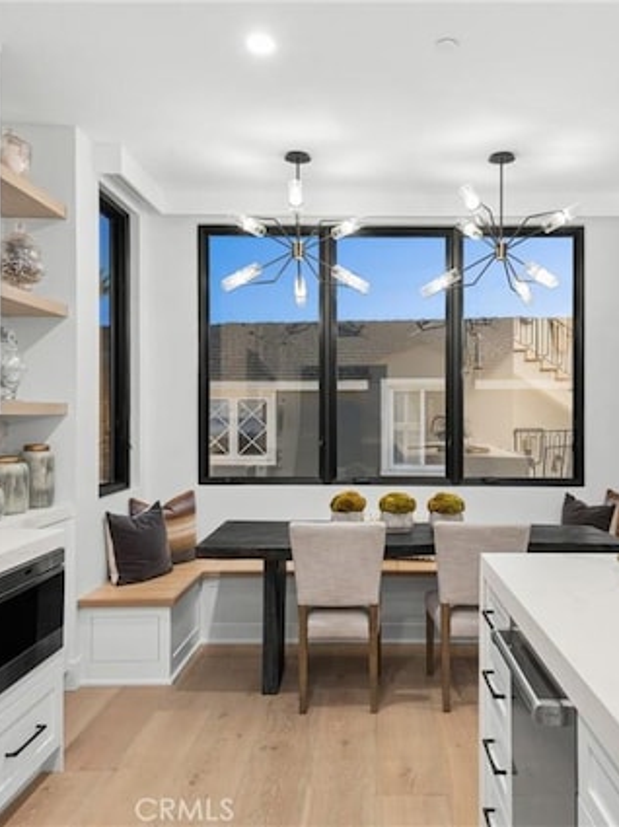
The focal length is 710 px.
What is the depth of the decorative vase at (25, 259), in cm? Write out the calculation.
Endpoints: (22, 224), (22, 288)
True size ≈ 27.8 cm
Size in pixels = 288 − 224 = 64 px
Distance = focal length × true size ÷ size in pixels = 710 × 27.8 ÷ 64 = 308.4 cm
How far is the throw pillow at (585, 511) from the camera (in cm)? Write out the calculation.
Endpoints: (561, 507), (612, 520)
True size ≈ 33.4 cm
Size in pixels = √((612 − 561)² + (520 − 507)²) = 53 px
Distance = focal length × true size ÷ size in pixels = 710 × 33.4 ÷ 53 = 447.4 cm
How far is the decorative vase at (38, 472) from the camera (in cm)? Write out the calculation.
Endpoints: (36, 443), (45, 508)
True size ≈ 29.8 cm
Size in pixels = √((45 − 36)² + (508 − 443)²) = 66 px
Distance = focal length × true size ÷ size in pixels = 710 × 29.8 ÷ 66 = 320.6 cm
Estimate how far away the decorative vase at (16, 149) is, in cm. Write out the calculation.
Endpoints: (13, 129), (13, 172)
True size ≈ 18.1 cm
Size in pixels = 172 − 129 = 43 px
Distance = focal length × true size ÷ size in pixels = 710 × 18.1 ÷ 43 = 298.9 cm
